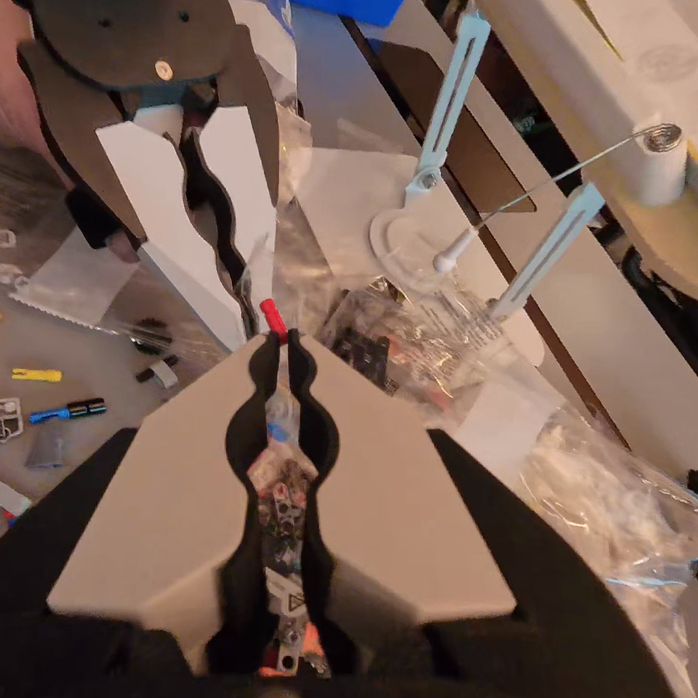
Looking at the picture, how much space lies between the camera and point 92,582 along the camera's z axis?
0.197 feet

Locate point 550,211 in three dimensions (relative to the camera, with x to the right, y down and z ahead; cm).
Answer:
(20.3, -14.1, 55.1)

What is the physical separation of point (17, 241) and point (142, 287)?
6.9 cm

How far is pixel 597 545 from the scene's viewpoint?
0.857 feet

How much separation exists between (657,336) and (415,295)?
0.983 ft

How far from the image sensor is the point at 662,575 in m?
0.257

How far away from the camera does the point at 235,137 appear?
195 mm

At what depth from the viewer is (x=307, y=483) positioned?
22.0cm

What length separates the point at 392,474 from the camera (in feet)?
0.278

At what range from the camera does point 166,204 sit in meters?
0.176

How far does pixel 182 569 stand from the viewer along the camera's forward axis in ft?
0.208

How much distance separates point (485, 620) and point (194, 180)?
188 mm

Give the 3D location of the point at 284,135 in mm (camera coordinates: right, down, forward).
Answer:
(-48, -148, 348)

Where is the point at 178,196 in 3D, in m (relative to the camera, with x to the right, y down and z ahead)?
(-0.065, -0.057, 0.179)

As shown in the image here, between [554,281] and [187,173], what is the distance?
1.272 ft

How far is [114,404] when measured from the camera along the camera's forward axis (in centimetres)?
22.6
